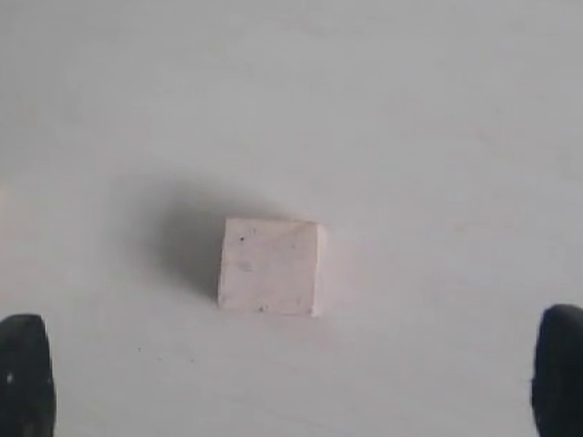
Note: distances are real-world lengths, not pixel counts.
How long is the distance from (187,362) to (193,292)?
3.2cm

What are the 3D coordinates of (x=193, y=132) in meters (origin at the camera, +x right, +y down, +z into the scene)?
(-0.049, -0.043, 0.344)

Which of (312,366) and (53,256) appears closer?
(312,366)

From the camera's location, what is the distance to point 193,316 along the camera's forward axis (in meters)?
0.330

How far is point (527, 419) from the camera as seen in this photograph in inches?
11.84

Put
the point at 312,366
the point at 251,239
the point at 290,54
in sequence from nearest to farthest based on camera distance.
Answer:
the point at 251,239 → the point at 312,366 → the point at 290,54

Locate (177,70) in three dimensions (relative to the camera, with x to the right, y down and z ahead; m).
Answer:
(-0.058, -0.076, 0.351)

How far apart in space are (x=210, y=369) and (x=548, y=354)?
8.93 inches

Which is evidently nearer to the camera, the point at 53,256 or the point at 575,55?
the point at 575,55

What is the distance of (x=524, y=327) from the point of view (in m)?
0.306

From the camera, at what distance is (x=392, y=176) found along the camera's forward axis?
0.325 metres

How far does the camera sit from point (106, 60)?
358mm

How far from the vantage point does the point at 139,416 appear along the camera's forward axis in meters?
0.326

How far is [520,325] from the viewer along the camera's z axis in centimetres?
30.7

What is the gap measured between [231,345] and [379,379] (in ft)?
0.225

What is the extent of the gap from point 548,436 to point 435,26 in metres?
0.252

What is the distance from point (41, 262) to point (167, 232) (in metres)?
0.065

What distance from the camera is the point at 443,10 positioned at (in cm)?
33.5

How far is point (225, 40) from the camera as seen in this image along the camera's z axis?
0.349 metres

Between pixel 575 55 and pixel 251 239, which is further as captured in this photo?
pixel 575 55

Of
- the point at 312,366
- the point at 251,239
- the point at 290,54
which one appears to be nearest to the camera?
the point at 251,239

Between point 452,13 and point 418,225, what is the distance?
10.5 cm

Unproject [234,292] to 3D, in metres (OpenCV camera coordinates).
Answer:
(-0.024, 0.030, 0.289)
